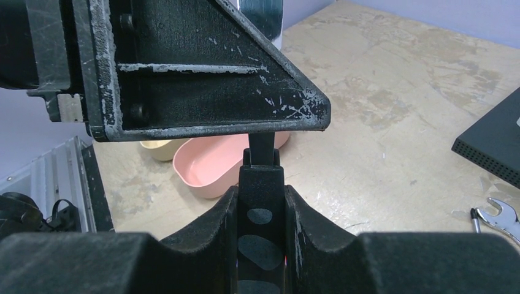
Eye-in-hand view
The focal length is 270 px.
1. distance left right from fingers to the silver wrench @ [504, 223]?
0.257 metres to the right.
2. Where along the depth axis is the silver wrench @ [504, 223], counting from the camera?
0.281 metres.
